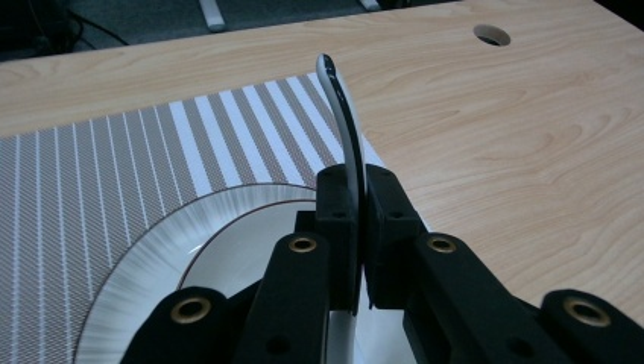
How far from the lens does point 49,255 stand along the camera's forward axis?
0.208m

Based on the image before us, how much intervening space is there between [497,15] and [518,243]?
35.6 cm

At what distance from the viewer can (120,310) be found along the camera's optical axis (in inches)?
6.94

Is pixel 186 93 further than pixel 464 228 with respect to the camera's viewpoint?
Yes

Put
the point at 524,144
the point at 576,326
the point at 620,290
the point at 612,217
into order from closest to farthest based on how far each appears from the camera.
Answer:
the point at 576,326 → the point at 620,290 → the point at 612,217 → the point at 524,144

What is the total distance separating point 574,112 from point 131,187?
1.422ft

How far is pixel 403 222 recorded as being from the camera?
78mm

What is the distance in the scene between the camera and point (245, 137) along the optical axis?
280 millimetres

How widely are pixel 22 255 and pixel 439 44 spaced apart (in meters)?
0.438

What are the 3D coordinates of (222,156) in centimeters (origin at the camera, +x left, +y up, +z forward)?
(7.9, 2.0, 26.6)

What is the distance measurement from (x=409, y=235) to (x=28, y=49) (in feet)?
4.826

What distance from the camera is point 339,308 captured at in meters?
0.083

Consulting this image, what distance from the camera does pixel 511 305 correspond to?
55 mm

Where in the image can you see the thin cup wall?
(345, 143)

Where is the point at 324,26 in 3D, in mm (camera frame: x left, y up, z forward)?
(-5, 186, 392)

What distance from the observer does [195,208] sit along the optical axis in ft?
0.672

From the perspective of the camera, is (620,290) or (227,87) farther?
(227,87)

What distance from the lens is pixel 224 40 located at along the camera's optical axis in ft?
1.167
